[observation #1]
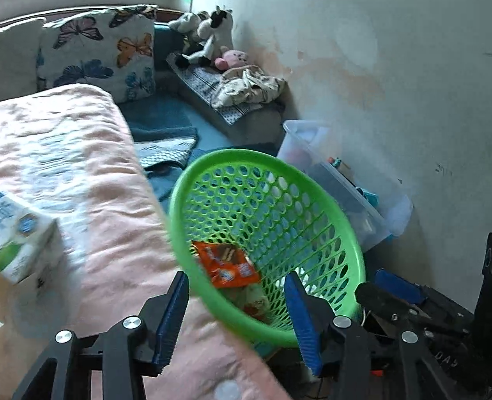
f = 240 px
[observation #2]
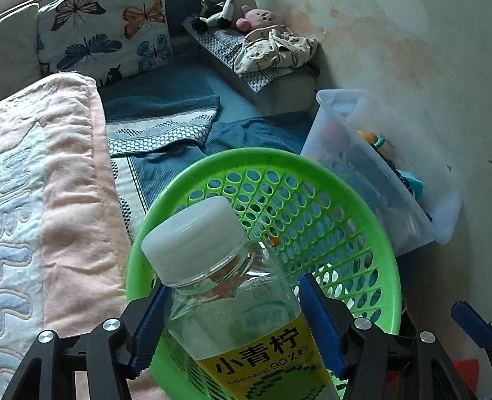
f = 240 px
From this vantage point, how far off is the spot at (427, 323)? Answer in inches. 25 in.
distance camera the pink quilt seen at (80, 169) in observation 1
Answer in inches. 9 in.
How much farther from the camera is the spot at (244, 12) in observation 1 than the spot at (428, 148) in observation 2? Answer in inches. 16 in.
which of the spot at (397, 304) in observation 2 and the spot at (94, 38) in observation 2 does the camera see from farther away The spot at (94, 38) in observation 2.
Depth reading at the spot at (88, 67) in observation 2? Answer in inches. 27 in.
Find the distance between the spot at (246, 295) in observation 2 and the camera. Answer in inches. 3 in.
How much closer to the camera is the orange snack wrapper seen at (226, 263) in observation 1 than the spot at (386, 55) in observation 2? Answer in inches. 7 in.
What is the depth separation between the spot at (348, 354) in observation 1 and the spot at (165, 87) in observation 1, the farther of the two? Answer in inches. 43 in.
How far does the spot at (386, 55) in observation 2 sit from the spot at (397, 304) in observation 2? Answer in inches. 29 in.
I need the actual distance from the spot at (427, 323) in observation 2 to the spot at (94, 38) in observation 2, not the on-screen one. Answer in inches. 66 in.
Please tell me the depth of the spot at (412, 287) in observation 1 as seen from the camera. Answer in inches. 7 in.
